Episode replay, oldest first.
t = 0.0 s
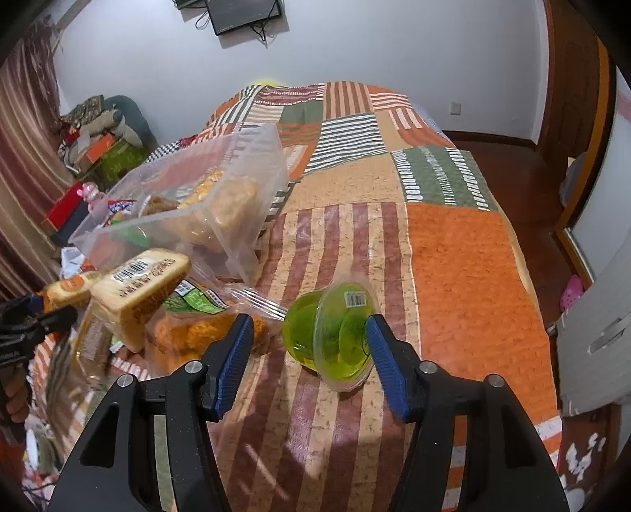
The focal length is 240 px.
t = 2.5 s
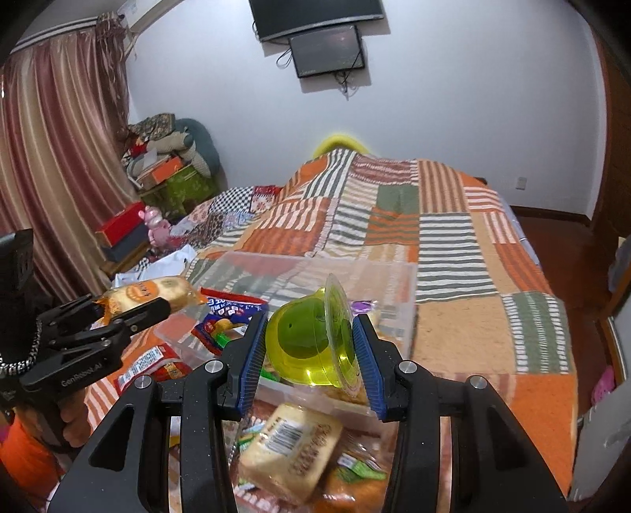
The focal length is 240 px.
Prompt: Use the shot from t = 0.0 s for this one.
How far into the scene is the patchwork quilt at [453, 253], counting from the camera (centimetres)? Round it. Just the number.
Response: 16

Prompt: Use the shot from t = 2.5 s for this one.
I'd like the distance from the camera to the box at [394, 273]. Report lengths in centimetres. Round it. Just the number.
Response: 36

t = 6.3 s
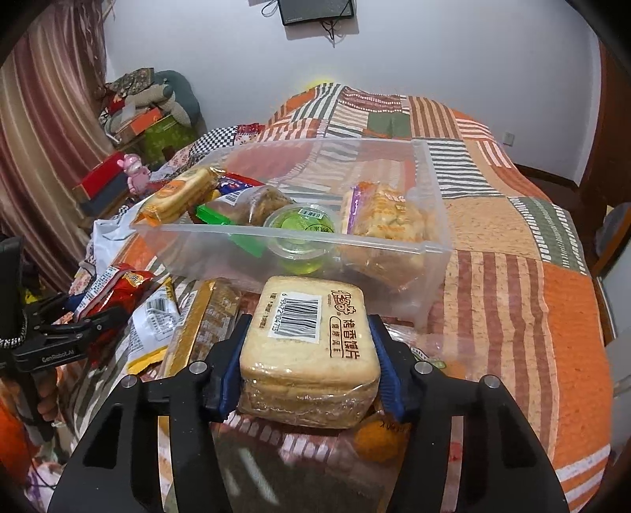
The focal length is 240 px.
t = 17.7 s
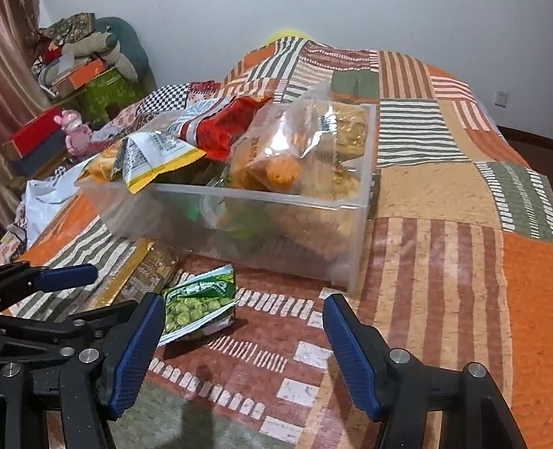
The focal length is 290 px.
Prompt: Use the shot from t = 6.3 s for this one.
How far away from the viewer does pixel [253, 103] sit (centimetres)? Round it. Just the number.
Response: 134

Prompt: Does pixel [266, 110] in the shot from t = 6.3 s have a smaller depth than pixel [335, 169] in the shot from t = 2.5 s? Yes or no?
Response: No.

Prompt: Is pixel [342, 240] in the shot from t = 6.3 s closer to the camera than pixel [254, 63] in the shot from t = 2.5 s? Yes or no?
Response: Yes.

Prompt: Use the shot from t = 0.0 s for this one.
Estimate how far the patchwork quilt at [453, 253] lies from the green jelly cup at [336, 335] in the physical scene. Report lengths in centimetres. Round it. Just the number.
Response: 12

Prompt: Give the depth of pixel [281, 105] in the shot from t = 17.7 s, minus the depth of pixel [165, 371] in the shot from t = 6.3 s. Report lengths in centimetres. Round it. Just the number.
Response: 16

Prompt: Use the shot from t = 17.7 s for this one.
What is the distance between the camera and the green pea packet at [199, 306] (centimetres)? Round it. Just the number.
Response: 16

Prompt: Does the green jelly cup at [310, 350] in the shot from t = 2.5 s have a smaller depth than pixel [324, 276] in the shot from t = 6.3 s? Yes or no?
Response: Yes.

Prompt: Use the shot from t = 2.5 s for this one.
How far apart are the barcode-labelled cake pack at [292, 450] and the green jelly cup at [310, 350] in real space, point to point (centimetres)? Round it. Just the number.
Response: 10

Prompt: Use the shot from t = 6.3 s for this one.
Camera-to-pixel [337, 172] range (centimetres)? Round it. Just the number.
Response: 26

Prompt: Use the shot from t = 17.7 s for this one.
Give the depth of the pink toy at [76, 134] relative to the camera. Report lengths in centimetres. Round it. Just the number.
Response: 88

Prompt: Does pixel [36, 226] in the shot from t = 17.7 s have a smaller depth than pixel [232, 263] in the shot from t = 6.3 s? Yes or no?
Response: No.

